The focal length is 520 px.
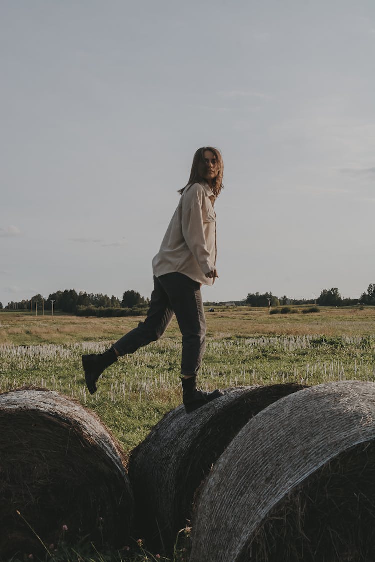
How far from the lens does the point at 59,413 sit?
410cm

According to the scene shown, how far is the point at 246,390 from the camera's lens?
4.15 m

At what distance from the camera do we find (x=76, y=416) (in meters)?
4.15

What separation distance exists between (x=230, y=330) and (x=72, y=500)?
29.9 metres

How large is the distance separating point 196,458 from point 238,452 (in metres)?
1.11

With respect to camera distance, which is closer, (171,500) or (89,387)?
(171,500)

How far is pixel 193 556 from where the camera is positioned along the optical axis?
302 centimetres

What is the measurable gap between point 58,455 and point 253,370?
31.3 feet

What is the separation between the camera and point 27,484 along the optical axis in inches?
158

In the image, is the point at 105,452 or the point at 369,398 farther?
the point at 105,452

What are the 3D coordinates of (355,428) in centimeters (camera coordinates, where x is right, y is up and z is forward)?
(89, -78, 277)

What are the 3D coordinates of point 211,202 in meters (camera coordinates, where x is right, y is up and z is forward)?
(0.23, 0.74, 4.91)

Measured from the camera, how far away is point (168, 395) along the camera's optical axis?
31.7 ft

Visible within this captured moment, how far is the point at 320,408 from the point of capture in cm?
301

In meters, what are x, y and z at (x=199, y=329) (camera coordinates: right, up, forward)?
(0.11, -0.43, 4.59)

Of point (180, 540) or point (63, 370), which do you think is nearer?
point (180, 540)

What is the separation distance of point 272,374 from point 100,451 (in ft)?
29.6

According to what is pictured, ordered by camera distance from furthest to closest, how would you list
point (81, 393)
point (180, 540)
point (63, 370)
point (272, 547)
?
point (63, 370) > point (81, 393) > point (180, 540) > point (272, 547)

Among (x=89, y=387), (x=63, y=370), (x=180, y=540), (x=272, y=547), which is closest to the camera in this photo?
(x=272, y=547)

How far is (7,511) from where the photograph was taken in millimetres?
3949

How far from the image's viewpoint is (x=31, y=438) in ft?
13.2

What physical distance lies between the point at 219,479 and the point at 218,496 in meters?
0.10

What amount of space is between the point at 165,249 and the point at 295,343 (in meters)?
17.2
